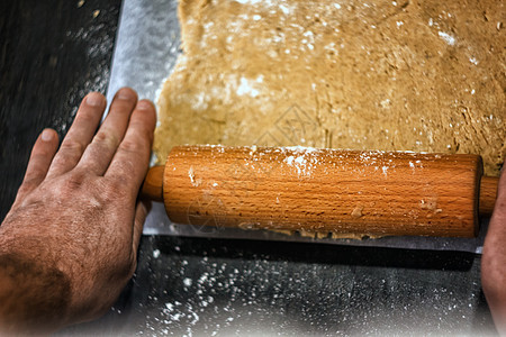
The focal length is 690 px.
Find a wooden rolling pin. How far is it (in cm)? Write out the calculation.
Position in the image: (324, 189)
Opposite edges: (145, 182), (493, 196)
Span in the image = sqrt((493 - 145)^2 + (196 - 182)^2) = 348 px
Physical span ≈ 28.0 cm
Depth = focal length * physical span / span in the image = 690 * 28.0 / 348 = 55.5 cm
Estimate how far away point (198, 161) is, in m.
0.57
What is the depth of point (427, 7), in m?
0.61
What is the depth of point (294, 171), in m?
0.56
